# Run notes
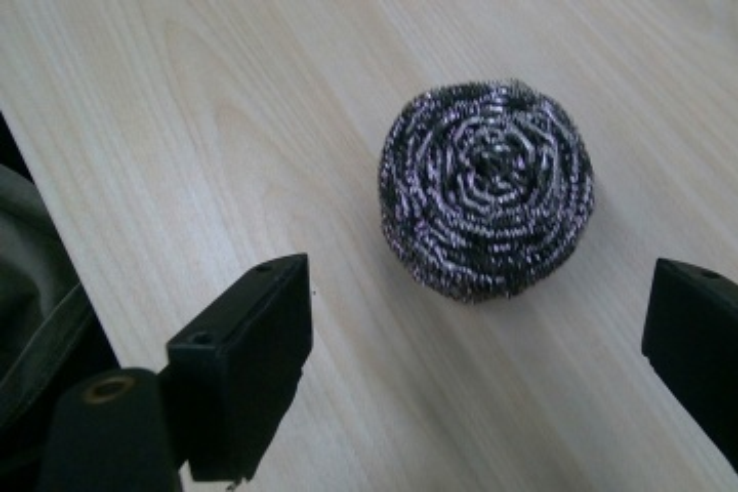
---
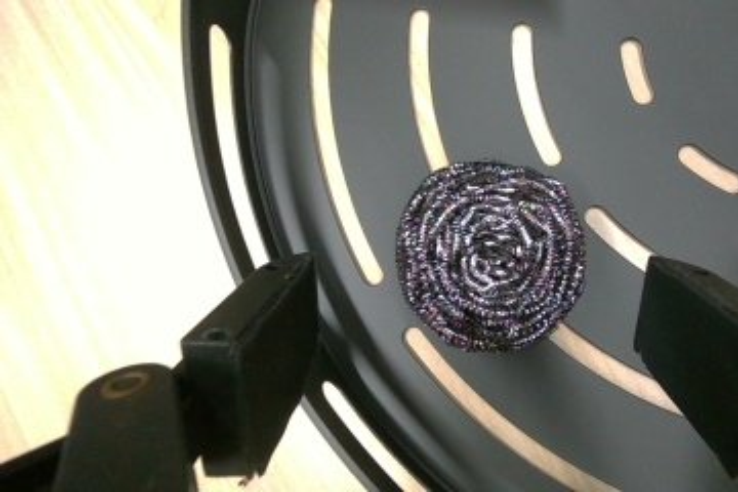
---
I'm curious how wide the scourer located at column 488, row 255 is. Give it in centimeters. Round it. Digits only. 6
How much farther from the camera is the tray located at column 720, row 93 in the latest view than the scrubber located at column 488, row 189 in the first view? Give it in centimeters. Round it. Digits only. 5
